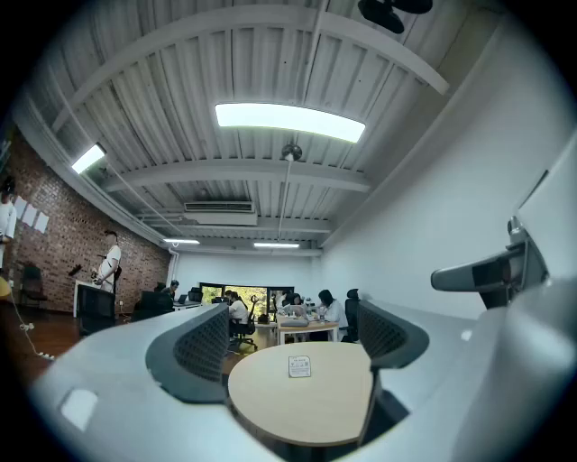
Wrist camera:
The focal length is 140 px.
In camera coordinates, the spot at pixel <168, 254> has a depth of 3.88 m.
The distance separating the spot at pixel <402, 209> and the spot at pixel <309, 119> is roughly 1.50 m.
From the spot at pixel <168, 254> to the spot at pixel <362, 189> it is 6.10 m.
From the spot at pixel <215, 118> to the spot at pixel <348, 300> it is 3.36 m.
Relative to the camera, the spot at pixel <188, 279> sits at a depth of 4.02 m.
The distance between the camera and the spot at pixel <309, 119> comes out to 0.82 m.
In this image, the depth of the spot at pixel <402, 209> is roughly 1.45 m.
